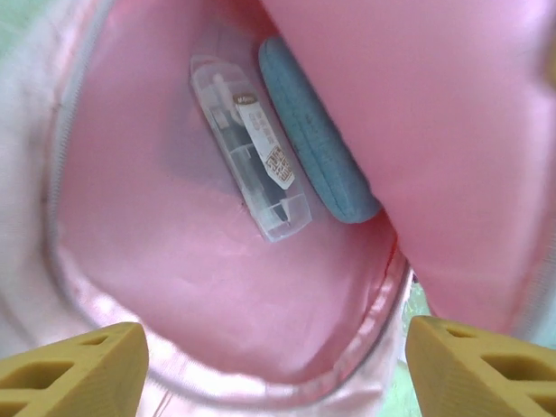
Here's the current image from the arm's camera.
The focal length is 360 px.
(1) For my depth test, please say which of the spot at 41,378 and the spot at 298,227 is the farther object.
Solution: the spot at 298,227
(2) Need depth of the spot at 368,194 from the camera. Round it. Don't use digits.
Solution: twenty-six centimetres
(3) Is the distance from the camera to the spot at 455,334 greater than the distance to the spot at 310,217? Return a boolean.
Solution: false
